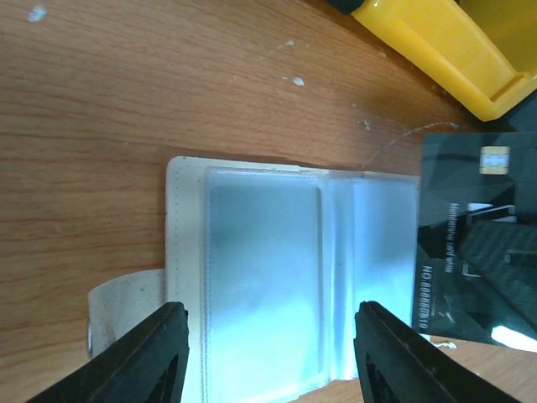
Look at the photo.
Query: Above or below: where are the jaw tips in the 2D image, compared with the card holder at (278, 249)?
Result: below
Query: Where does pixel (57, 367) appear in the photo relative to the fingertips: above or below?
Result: below
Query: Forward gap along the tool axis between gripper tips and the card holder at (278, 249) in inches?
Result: 1.9
